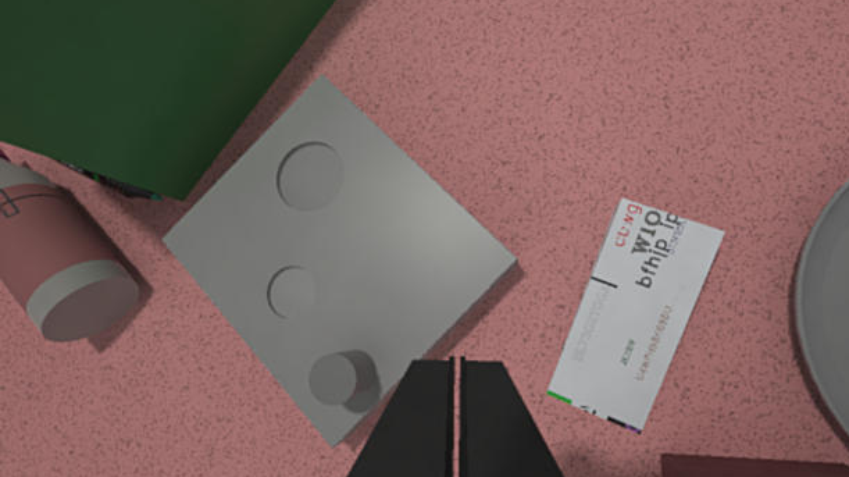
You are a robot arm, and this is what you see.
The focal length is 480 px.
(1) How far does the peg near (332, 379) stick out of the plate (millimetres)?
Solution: 29
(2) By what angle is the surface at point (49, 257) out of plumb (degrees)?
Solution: 58
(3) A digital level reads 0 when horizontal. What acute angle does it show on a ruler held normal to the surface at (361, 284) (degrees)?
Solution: 90
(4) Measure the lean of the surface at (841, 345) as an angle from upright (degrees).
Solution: 90
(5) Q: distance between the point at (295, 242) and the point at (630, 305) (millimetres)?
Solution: 177
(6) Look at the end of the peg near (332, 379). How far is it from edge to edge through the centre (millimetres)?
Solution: 23
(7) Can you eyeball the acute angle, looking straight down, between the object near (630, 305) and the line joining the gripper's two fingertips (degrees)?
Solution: 69
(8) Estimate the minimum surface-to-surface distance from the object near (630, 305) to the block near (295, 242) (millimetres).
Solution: 37
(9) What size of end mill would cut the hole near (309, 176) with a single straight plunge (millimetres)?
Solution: 40
